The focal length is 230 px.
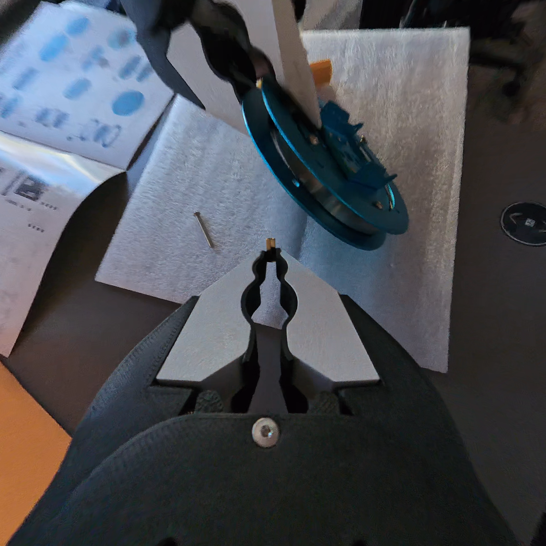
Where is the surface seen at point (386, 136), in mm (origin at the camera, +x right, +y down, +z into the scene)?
(97, -116, 195)

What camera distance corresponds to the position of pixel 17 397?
178 mm

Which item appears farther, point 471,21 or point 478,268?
point 471,21

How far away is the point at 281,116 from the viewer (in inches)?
4.13

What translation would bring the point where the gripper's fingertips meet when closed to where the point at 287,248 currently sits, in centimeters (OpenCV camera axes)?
(1.2, -0.5, 3.0)

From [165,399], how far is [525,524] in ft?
0.65

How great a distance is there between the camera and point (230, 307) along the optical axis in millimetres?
90

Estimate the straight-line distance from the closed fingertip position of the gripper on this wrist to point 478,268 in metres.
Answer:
0.14

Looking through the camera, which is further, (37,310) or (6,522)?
(37,310)

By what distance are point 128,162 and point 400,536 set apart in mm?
312

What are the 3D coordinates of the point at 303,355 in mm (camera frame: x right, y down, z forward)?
(10, 26, 71)

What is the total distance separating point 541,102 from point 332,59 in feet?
4.38

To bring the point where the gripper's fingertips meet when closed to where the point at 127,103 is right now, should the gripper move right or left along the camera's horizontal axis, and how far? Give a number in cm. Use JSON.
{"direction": "left", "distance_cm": 16.9}

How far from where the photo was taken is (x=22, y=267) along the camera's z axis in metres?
0.21

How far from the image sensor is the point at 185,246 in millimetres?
200

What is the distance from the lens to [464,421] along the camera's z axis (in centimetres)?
13.6

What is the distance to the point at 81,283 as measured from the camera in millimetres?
210

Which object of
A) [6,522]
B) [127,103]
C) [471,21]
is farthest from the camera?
[471,21]

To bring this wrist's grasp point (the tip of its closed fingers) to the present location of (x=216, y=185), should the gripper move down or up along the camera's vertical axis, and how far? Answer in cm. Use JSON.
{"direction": "up", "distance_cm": 6.7}

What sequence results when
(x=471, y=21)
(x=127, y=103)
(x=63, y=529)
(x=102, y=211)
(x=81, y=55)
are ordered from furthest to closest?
(x=471, y=21) → (x=81, y=55) → (x=127, y=103) → (x=102, y=211) → (x=63, y=529)

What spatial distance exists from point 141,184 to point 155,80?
0.15 meters

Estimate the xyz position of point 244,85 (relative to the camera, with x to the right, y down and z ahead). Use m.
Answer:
(-0.016, -0.106, 0.130)

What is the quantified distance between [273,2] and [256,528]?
177mm

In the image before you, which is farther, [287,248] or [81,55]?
[81,55]

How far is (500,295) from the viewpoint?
150 mm

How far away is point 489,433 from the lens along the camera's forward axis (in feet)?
0.43

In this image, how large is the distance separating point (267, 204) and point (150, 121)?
0.18 metres
